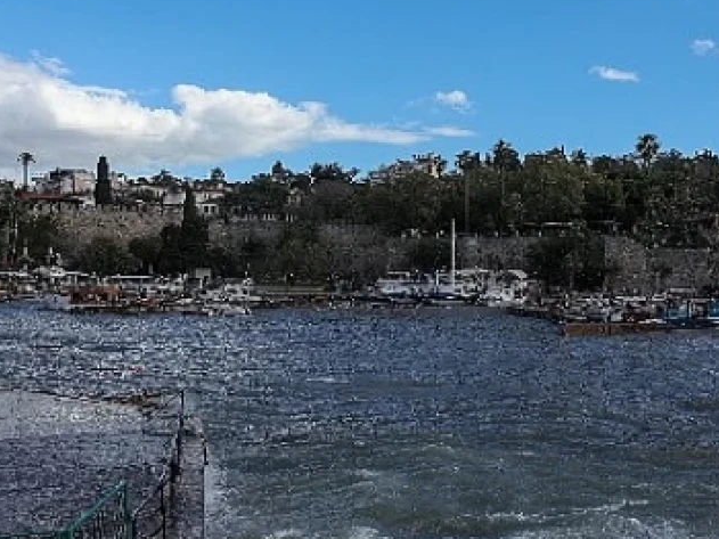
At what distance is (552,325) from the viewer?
6463 cm

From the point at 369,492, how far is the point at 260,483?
5.89 feet

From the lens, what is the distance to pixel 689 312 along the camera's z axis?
63216 mm

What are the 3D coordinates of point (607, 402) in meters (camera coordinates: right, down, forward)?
(6.61, 3.55, 29.13)

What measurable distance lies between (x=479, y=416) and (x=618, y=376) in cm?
1190

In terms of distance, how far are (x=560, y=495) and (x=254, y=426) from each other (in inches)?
331

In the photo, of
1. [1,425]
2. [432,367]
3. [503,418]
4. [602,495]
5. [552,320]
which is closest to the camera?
[602,495]

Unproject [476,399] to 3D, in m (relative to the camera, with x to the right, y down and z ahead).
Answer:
(3.17, 3.52, 29.54)

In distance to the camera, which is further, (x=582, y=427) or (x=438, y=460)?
(x=582, y=427)

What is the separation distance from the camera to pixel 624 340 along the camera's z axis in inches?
2137

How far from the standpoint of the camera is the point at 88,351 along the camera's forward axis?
140 feet

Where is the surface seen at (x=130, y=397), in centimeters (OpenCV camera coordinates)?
(-542, 302, 2570)

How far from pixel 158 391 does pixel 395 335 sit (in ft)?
92.5

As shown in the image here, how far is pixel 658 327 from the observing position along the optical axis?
59303mm

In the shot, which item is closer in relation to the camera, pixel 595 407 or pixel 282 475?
pixel 282 475

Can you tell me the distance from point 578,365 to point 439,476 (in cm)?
2319

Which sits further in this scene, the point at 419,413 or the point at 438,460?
the point at 419,413

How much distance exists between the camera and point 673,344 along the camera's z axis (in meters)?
51.1

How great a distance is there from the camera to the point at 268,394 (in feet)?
95.9

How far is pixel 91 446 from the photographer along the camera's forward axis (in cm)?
1875

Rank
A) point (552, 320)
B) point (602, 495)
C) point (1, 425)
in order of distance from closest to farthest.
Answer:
point (602, 495), point (1, 425), point (552, 320)

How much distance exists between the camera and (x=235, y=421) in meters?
24.0

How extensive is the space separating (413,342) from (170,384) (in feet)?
69.4
